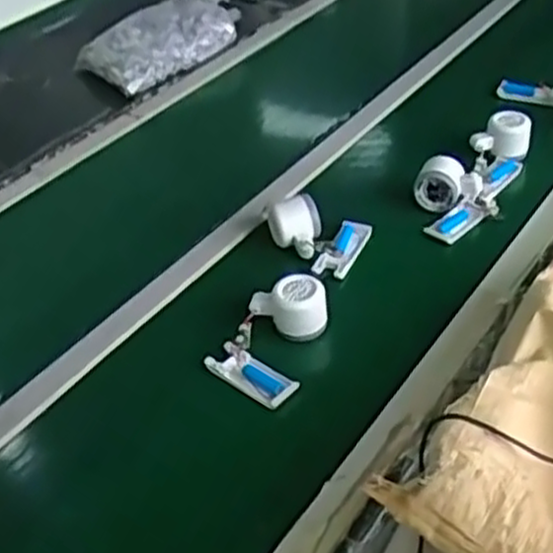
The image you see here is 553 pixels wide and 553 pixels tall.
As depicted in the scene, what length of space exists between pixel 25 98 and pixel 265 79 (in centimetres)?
63.1

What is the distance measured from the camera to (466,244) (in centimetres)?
101.3

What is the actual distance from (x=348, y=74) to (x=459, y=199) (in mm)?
973

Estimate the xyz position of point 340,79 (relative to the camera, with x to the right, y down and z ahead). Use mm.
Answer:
(154, -473, 1903)

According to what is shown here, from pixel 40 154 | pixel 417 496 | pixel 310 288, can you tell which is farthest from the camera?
pixel 40 154

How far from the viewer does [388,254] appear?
98.6 centimetres

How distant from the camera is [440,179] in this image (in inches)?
38.99

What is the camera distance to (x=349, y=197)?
99.0 centimetres

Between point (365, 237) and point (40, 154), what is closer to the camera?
point (365, 237)

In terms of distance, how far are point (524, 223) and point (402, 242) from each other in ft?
0.56

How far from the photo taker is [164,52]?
54.20 inches

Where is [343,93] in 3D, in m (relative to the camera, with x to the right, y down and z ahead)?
(0.165, -0.452, 1.952)

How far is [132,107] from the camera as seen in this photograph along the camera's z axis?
4.348 feet

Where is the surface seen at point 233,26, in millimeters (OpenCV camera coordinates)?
(-76, -447, 1431)

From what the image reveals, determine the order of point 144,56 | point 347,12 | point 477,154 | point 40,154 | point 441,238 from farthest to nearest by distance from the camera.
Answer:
point 347,12 → point 144,56 → point 40,154 → point 477,154 → point 441,238

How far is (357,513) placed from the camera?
0.66 metres

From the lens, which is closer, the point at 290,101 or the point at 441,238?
the point at 441,238

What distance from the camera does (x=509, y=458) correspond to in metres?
0.56

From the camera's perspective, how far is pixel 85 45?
1417mm

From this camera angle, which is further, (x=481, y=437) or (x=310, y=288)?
(x=310, y=288)

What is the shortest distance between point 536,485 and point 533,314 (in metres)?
0.20

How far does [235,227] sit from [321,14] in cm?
86.6

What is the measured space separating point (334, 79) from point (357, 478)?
1.37 meters
